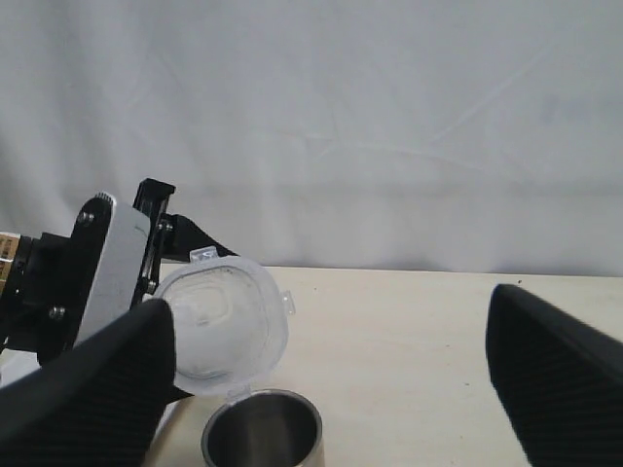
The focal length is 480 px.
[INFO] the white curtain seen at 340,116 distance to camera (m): 0.597
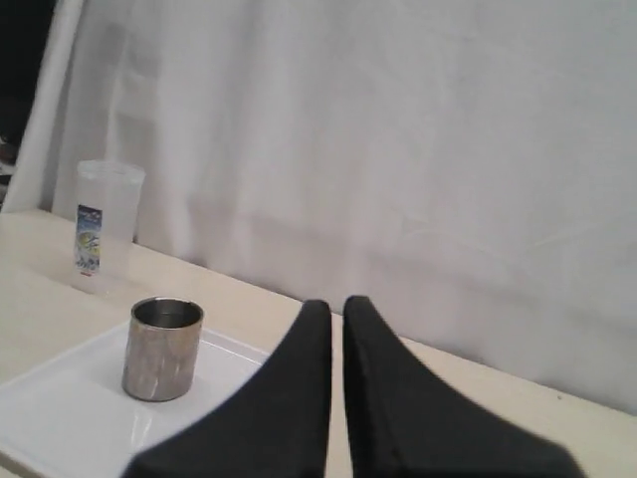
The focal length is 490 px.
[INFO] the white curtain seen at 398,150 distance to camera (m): 0.704
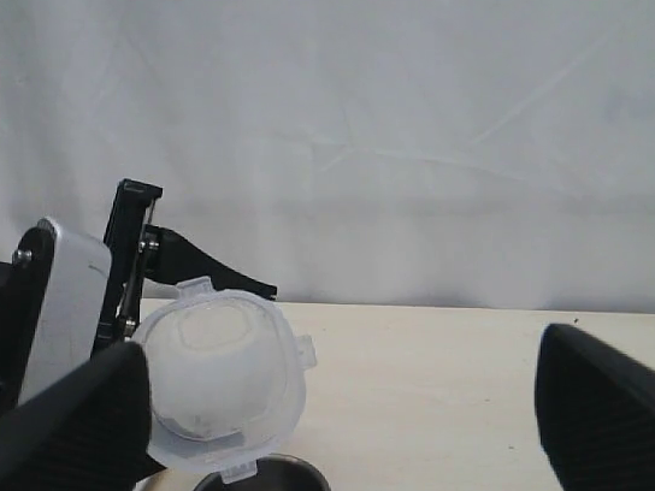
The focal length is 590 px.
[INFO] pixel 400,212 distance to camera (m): 0.627
